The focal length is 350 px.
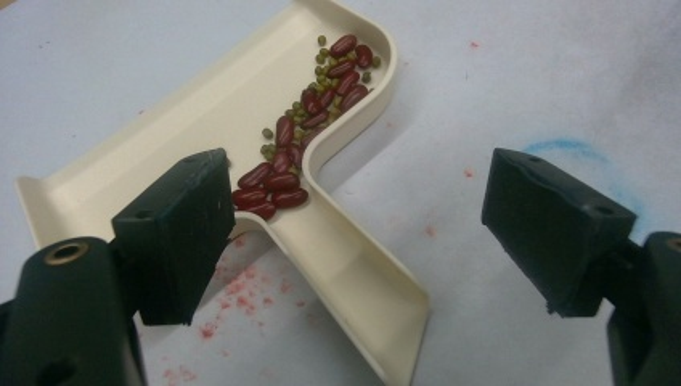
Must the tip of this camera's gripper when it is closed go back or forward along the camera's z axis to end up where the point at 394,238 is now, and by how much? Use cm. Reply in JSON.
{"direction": "forward", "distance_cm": 2.8}

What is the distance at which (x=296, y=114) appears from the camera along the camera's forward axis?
0.167 m

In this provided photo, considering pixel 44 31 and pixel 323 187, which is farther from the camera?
pixel 44 31

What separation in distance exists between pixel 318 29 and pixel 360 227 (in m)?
0.119

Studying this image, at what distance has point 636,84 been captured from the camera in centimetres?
14.4

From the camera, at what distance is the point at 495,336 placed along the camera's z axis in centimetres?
11.4

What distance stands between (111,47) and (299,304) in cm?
21.6

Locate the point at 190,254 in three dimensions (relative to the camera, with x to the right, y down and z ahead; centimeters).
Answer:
(-3.4, 1.4, 7.8)

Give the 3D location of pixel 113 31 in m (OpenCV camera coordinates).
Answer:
(-0.155, -0.110, 0.235)

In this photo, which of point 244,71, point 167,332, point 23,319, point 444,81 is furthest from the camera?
point 244,71

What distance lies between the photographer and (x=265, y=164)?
15.7 cm

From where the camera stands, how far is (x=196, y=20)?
0.222 meters

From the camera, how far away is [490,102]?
154 millimetres

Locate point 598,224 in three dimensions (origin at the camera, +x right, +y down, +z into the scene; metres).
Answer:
(0.050, 0.006, 0.067)

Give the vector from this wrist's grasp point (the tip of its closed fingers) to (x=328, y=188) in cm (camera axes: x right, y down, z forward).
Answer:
(-1.0, 0.3, 4.3)

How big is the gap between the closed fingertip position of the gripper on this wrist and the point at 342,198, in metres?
0.040

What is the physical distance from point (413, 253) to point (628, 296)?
7.2 centimetres

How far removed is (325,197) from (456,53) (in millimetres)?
98

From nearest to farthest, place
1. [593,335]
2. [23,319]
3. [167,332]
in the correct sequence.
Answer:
[23,319], [593,335], [167,332]

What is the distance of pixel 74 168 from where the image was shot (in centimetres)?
18.2

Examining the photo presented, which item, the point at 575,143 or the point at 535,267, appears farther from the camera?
the point at 575,143

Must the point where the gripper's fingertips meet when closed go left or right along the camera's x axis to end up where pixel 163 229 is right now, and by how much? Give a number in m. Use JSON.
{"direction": "left", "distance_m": 0.040}

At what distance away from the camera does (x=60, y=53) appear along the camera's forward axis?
235mm

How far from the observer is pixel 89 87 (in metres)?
0.214

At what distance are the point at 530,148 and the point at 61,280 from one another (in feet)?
0.501

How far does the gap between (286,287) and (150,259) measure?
0.071 m
